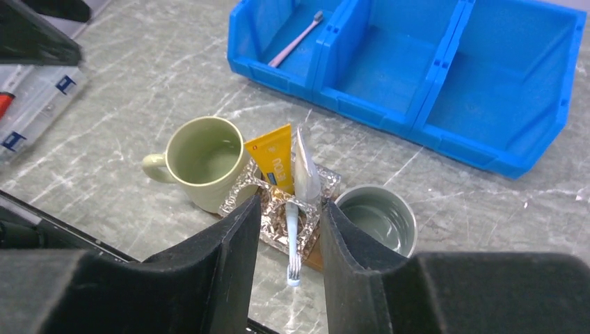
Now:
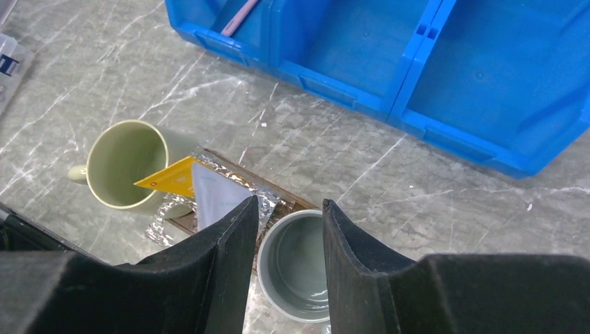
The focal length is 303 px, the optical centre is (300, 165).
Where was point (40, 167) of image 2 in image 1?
[82, 174]
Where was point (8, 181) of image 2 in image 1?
[46, 187]
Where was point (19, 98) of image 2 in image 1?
[67, 115]
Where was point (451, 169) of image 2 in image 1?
[460, 176]
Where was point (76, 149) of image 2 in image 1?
[121, 159]
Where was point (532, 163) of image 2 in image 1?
[526, 161]
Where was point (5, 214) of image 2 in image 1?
[38, 219]
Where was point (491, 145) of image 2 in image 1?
[493, 150]
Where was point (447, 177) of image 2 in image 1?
[457, 182]
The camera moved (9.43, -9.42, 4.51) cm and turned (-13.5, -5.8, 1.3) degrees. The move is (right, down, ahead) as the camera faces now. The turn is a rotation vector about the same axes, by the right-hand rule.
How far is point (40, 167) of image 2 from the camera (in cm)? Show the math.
Match in image 1: (82, 174)
Lens distortion: small
Corrected for the turn = (82, 174) rotated by (13.5, 5.8, -1.3) degrees = (122, 108)
Shift in x = 122 - 40 = 82 px
Pixels from centre = 122 - 300 = -178 px
Depth = (focal length · move right - pixels from centre · move ahead) / shift = (303 · 9.43 - (-178) · 4.51) / 82 = (2857.29 - (-802.78)) / 82 = 3660.07 / 82 = 44.6 cm
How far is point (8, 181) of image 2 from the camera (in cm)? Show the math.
Match in image 1: (46, 187)
Lens distortion: small
Corrected for the turn = (46, 187) rotated by (13.5, 5.8, -1.3) degrees = (92, 121)
Shift in x = 92 - 8 = 84 px
Pixels from centre = 92 - 300 = -208 px
Depth = (focal length · move right - pixels from centre · move ahead) / shift = (303 · 9.43 - (-208) · 4.51) / 84 = (2857.29 - (-938.08)) / 84 = 3795.37 / 84 = 45.2 cm
